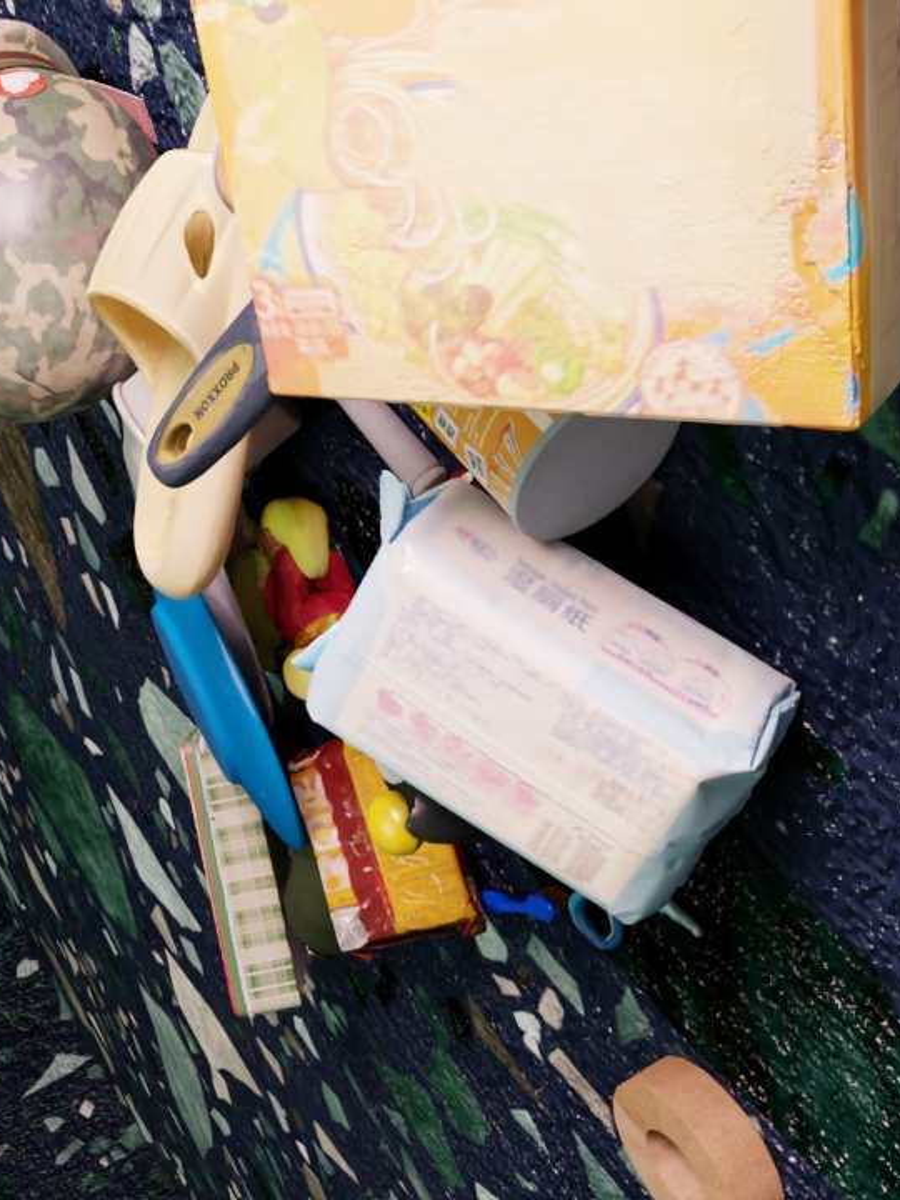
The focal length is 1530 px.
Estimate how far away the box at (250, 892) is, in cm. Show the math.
Edges: (198, 733), (257, 1016)
True size ≈ 20.8 cm
Size in pixels = √((257 − 198)² + (1016 − 733)²) = 289 px
Depth = focal length × true size ÷ size in pixels = 1530 × 20.8 ÷ 289 = 110.1 cm
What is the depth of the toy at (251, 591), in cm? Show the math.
Edges: (238, 524), (277, 673)
True size ≈ 9.8 cm
Size in pixels = √((277 − 238)² + (673 − 524)²) = 154 px
Depth = focal length × true size ÷ size in pixels = 1530 × 9.8 ÷ 154 = 97.4 cm
